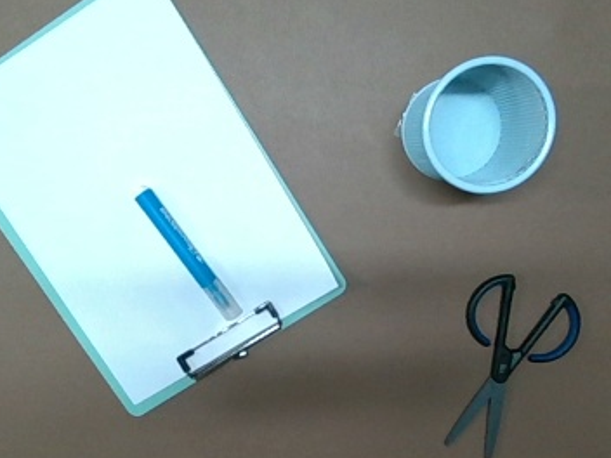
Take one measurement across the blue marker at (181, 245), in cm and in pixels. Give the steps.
Actual size ≈ 12.8 cm
Edge pixels: (142, 193), (235, 317)
Size in pixels = √((235 − 142)² + (317 − 193)²) = 155 px
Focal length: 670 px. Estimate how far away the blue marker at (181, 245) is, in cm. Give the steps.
Distance = focal length × actual size / size in pixels = 670 × 12.8 / 155 = 55.3 cm
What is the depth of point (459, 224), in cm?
55.8
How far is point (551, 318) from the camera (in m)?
0.569
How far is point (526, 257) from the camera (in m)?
0.562
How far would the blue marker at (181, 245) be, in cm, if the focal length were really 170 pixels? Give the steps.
Distance = focal length × actual size / size in pixels = 170 × 12.8 / 155 = 14.0 cm
